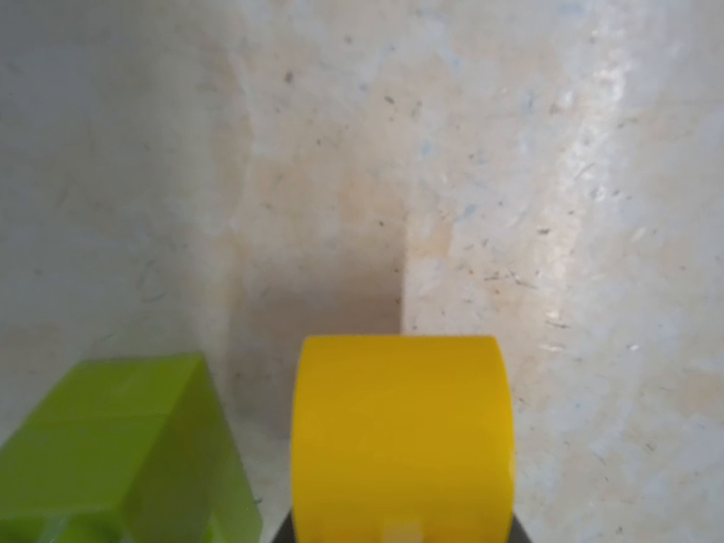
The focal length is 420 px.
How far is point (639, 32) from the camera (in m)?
0.072
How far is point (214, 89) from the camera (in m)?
0.074
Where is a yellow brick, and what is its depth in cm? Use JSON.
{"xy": [402, 443], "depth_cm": 6.8}
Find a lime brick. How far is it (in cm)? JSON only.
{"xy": [108, 455], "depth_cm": 7.8}
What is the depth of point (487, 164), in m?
0.082
